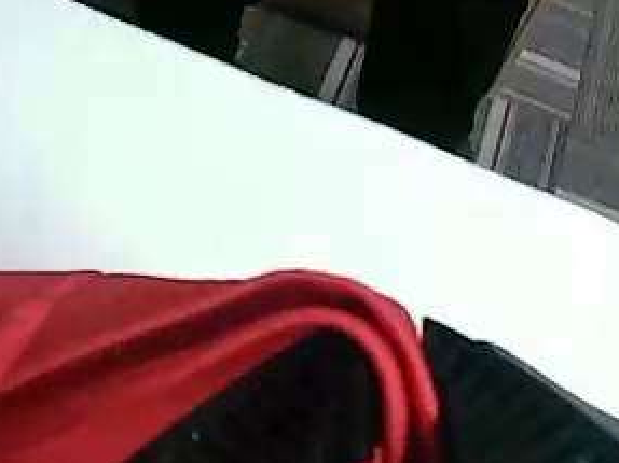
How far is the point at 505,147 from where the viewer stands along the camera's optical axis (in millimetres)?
1459

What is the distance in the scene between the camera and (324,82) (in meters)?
1.414

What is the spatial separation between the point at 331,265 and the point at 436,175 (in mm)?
67

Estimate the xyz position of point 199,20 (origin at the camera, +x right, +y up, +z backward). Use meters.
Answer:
(-0.119, 0.231, -1.079)

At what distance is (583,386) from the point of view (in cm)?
38.2

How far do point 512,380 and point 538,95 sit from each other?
4.801 feet

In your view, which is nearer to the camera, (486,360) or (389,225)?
(486,360)

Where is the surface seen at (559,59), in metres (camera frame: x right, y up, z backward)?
(0.412, 0.285, -1.574)

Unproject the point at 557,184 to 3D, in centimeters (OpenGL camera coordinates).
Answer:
(37.3, 7.1, -144.3)

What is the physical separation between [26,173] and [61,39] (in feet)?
0.219

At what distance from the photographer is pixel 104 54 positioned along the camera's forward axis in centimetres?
42.2

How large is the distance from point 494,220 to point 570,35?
1.286m

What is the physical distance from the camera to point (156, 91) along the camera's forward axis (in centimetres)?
41.8

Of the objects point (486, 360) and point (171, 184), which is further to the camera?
point (171, 184)

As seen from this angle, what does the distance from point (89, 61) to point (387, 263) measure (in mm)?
151

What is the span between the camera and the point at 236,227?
39.2 centimetres

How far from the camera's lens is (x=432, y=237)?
404mm

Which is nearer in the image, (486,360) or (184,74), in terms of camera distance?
(486,360)

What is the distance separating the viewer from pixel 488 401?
0.114 metres

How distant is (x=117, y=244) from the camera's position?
38.0cm

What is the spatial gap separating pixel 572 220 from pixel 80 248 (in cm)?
20.5
